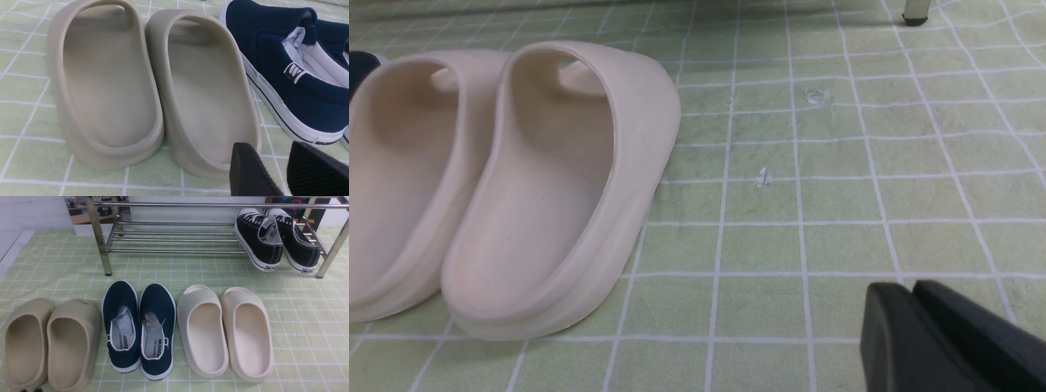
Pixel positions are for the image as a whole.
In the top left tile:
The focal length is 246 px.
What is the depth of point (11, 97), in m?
0.241
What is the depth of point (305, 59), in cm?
32.5
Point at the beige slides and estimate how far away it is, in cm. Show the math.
Position in the image: (153, 81)
Edge pixels: (54, 93), (152, 72)
Apparent size = √((152 - 54)² + (93 - 72)²) = 100 px
Physical size ≈ 9.0 cm
Depth = focal length × physical size / apparent size = 246 × 9.0 / 100 = 22.1 cm
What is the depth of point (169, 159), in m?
0.223
